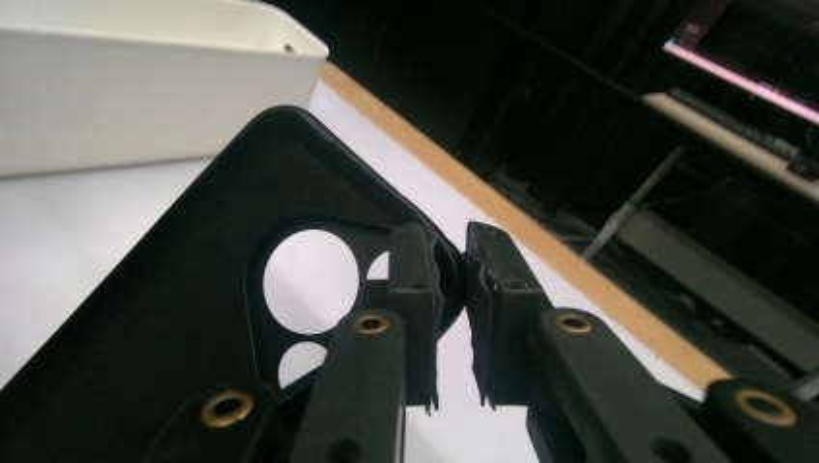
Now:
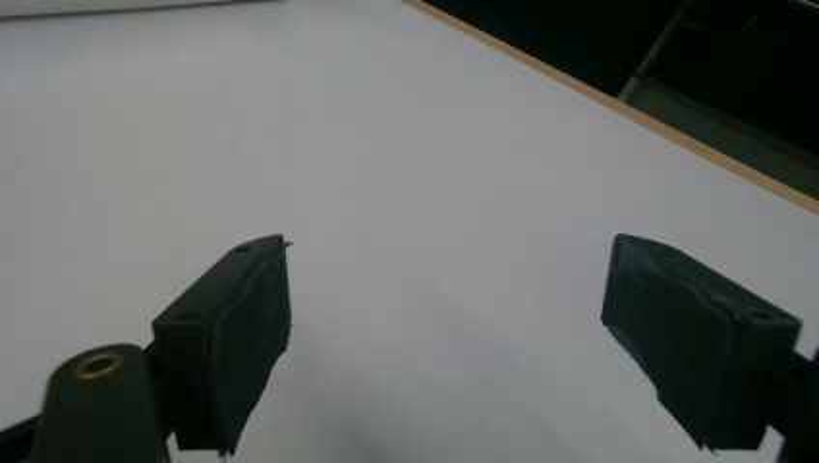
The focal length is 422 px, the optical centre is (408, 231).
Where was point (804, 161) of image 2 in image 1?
[784, 312]
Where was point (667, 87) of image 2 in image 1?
[658, 217]
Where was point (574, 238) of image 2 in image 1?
out of view
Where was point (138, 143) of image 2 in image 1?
hidden
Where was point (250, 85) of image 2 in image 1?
hidden
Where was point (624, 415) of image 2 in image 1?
out of view
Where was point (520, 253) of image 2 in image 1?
out of view
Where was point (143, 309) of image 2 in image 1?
out of view
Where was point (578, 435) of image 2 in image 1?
out of view
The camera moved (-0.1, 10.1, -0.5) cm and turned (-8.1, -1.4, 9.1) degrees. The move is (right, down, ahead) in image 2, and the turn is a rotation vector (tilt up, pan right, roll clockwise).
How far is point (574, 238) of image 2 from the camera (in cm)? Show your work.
In image 1: out of view, so can't triangulate
Estimated depth ≈ 23.9 cm
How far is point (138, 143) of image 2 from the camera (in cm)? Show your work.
In image 1: hidden, so can't triangulate
Estimated depth ≈ 20.5 cm
